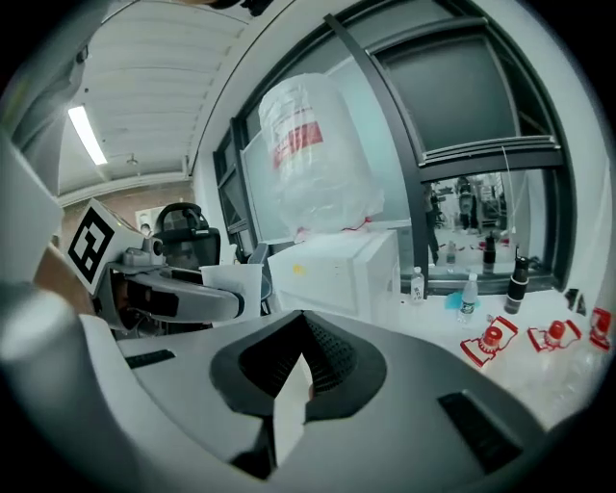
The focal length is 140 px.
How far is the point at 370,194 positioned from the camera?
318 millimetres

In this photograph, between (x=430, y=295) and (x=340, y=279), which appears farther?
(x=430, y=295)

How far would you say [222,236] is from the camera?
2.346 m

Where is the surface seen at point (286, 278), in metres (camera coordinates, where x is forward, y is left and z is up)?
(0.368, 0.053, -0.095)

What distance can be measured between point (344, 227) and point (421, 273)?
54.8 cm

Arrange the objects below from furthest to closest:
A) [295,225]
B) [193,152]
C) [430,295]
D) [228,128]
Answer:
[193,152] > [228,128] > [430,295] > [295,225]

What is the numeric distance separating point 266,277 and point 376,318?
3.218ft

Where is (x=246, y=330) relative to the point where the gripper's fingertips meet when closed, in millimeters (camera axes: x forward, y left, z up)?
(-34, 27, 2)

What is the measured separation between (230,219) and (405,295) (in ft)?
8.449

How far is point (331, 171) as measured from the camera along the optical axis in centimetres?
29.0

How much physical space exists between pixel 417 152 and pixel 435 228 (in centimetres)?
41.9

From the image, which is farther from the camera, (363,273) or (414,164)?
(414,164)

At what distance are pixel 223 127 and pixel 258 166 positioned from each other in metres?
1.180

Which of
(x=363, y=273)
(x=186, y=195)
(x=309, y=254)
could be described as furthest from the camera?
(x=186, y=195)

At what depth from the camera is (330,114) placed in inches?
10.75

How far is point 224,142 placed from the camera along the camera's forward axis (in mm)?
2038

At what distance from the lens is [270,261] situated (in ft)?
1.340

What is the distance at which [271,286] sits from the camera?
1.126 m

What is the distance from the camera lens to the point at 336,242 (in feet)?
1.030

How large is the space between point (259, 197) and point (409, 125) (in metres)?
1.570

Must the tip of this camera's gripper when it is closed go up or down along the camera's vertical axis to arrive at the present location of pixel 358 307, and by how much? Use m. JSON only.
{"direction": "down", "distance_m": 0.067}

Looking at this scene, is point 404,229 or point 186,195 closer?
point 404,229

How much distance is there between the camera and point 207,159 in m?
2.189

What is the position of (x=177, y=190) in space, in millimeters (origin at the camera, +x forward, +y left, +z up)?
(2408, 2784, 1121)

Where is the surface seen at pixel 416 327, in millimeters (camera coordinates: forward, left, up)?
(502, -491, -385)

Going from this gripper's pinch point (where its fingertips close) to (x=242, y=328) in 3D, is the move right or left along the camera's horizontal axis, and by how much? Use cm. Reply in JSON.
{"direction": "left", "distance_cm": 3.1}

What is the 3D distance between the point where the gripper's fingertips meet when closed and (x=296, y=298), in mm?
279
